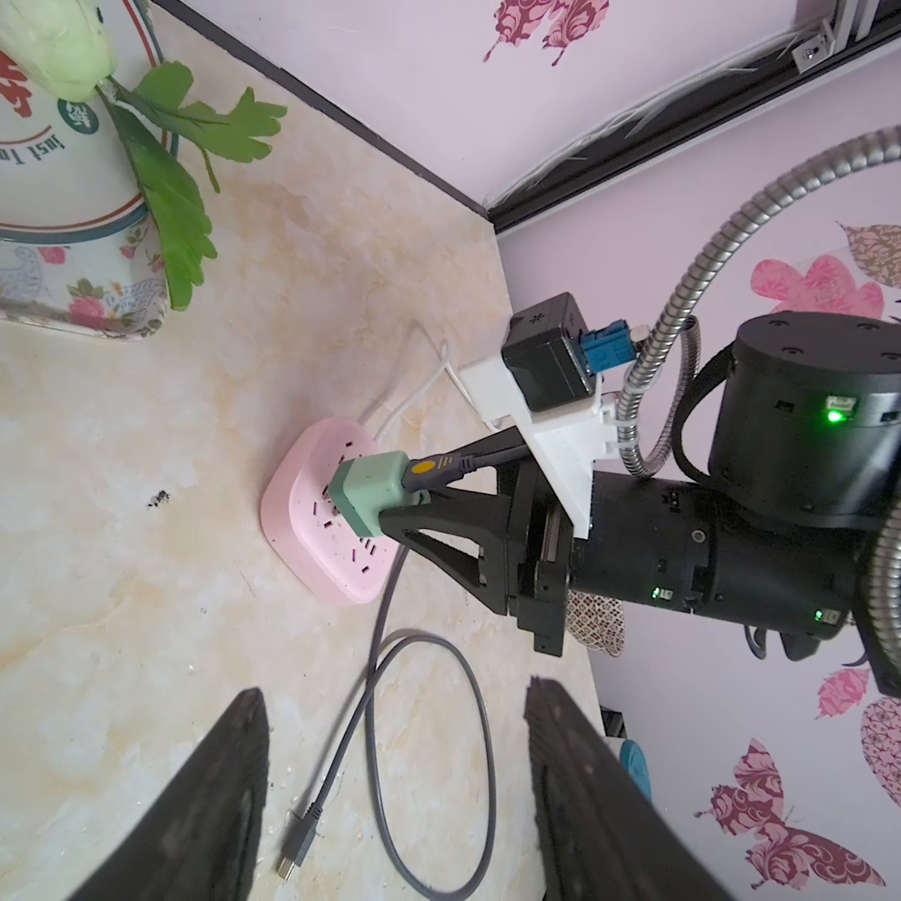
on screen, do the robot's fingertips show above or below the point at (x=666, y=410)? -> Below.
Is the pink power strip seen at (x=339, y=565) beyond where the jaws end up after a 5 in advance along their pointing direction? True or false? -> True.
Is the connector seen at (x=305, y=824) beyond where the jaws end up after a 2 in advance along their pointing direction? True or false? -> True.
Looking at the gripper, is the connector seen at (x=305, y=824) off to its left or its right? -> Left.
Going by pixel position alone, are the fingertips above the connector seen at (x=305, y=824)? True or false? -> True.
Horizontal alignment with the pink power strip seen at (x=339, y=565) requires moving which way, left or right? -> Left.
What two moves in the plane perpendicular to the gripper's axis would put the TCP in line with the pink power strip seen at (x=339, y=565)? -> Left 1.3 in / down 4.6 in.
